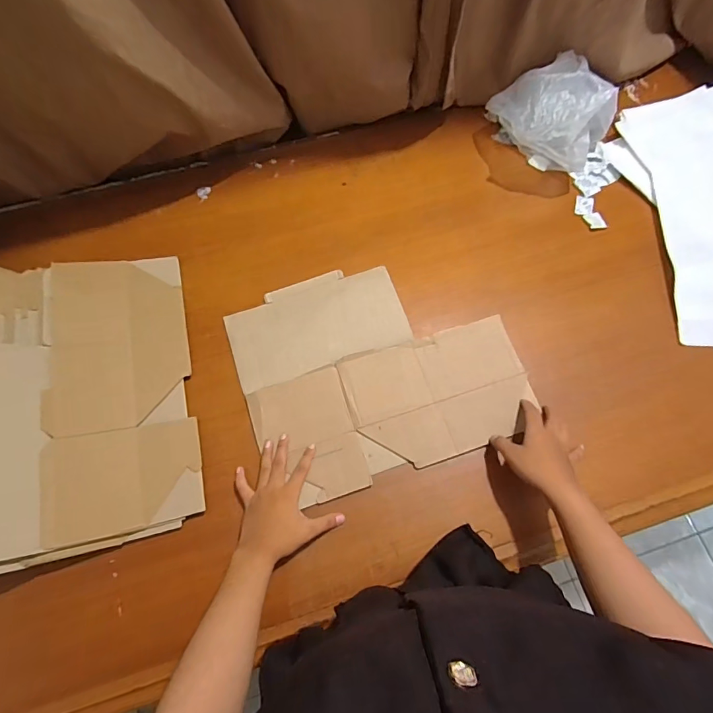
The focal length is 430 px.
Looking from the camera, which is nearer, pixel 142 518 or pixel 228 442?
pixel 142 518

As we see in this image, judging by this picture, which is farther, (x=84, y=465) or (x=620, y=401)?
(x=620, y=401)

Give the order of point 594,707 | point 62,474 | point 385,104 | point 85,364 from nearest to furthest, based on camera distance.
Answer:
point 594,707
point 62,474
point 85,364
point 385,104

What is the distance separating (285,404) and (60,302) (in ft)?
1.17

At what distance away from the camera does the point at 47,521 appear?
521 millimetres

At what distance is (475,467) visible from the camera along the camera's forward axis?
583 mm

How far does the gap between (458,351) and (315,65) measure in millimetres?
453

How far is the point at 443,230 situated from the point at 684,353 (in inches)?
15.80

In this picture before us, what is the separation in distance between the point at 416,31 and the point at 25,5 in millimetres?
474

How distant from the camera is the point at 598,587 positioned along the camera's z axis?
41.0 centimetres

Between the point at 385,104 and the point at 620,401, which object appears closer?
the point at 620,401

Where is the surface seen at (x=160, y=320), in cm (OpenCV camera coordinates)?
(-29.4, -5.4, 64.8)

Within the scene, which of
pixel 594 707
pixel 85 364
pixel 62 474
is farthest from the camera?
pixel 85 364

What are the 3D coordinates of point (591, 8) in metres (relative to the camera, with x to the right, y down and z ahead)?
(0.345, -0.510, 0.632)

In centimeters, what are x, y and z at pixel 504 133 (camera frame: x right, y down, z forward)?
(26.2, -39.6, 76.4)

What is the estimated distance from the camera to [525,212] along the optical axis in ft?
2.38

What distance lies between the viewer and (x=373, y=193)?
735 millimetres

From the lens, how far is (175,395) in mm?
614

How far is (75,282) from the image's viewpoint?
62.9 cm

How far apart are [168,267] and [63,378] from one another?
0.22 metres

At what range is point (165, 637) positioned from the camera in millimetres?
561

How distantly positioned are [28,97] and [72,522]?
0.54m

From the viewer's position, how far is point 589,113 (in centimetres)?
64.5
